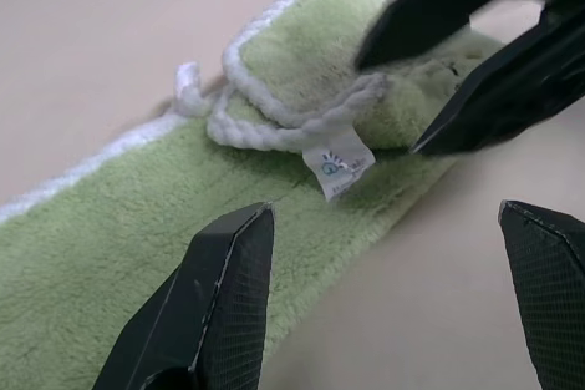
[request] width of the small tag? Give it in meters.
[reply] Around 0.023 m across.
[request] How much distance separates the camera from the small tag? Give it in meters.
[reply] Close to 0.191 m.
